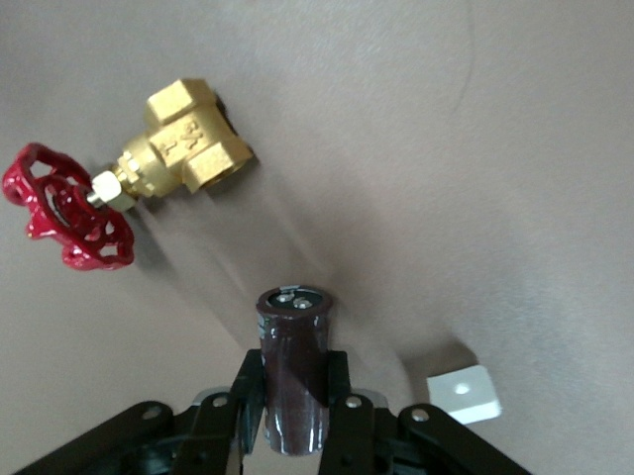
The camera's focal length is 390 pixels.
Q1. Find a red handwheel. Give the pixel, then the depth in cm.
A1. (114,236), 14.8 cm

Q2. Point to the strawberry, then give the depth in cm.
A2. I can't answer that: there isn't a strawberry in the photo.

